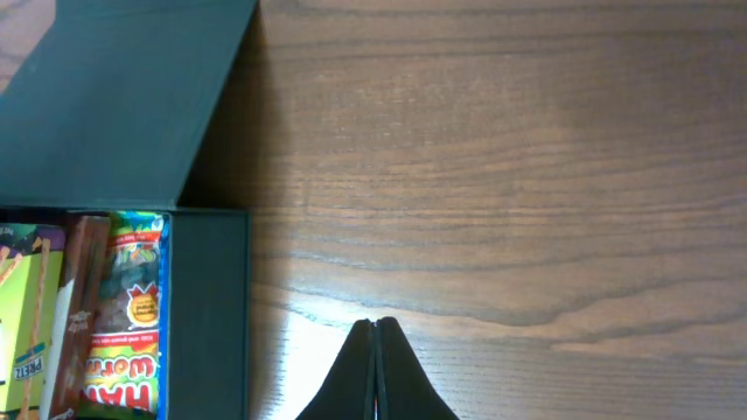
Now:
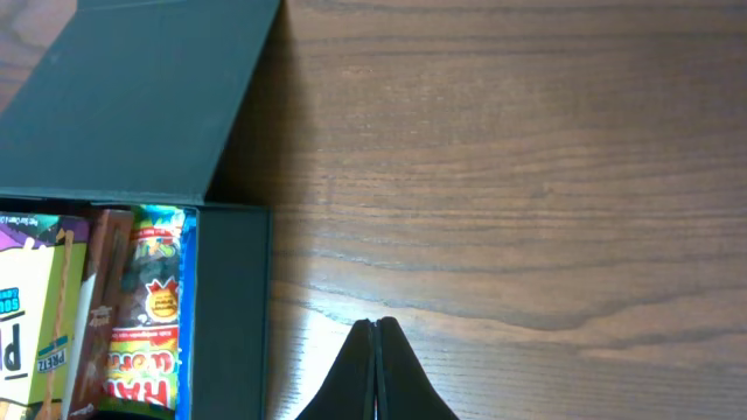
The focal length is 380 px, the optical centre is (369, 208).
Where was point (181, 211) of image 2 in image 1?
[160, 217]
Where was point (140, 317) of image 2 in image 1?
[122, 323]
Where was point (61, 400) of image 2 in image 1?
[39, 407]
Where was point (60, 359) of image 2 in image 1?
[37, 367]
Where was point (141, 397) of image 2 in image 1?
[124, 402]
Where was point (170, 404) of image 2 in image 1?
[152, 408]
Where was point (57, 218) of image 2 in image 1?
[33, 227]
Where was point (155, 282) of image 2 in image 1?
[136, 288]
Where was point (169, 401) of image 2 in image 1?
[151, 406]
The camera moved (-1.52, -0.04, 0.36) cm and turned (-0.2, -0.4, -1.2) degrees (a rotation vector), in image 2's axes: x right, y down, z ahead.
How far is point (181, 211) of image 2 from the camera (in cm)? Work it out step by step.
Same point in image 1: (160, 217)
Lens distortion: small
Without the rotation = (160, 217) rotated by (0.2, 0.4, 1.2) degrees = (163, 211)
Disparity in x = 163 - 181 = -18 px
Pixels from centre = 163 - 369 = -206 px
Depth = (focal length · move right - pixels from centre · move ahead) / disparity = (380 · (-1.52) - (-206) · 0.36) / (-18) = (-577.6 - (-74.16)) / (-18) = -503.44 / (-18) = 28.0 cm
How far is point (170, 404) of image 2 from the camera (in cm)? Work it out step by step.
Same point in image 1: (152, 408)
Lens distortion: small
Without the rotation = (152, 408) rotated by (0.2, 0.4, 1.2) degrees = (152, 401)
Disparity in x = 152 - 170 = -18 px
Pixels from centre = 152 - 369 = -217 px
Depth = (focal length · move right - pixels from centre · move ahead) / disparity = (380 · (-1.52) - (-217) · 0.36) / (-18) = (-577.6 - (-78.12)) / (-18) = -499.48 / (-18) = 27.7 cm
